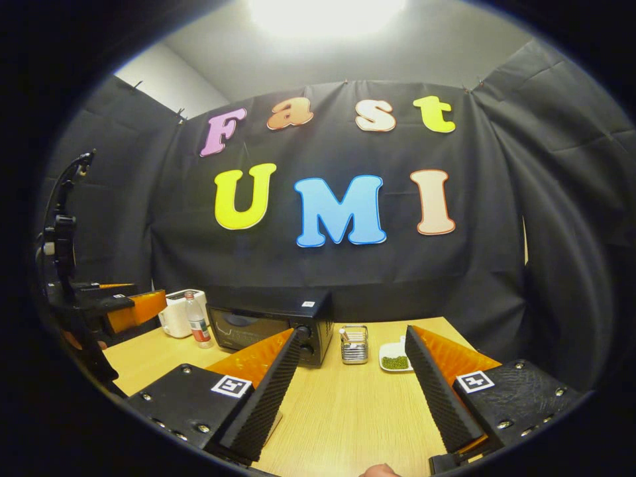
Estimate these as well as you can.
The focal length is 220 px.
Prompt: So is the point at [400, 223] further from the camera than 200cm, would you say?
Response: no

Prompt: So is the point at [497, 289] further from the camera than 30cm, would you say?
Response: yes

Prompt: So is the point at [287, 286] further from the camera than 40cm, would you say?
Response: yes

Prompt: So is the point at [370, 266] further from the camera than 100cm, would you say?
Response: no

Prompt: So is the point at [309, 134] further from the camera than 190cm, would you say?
Response: no

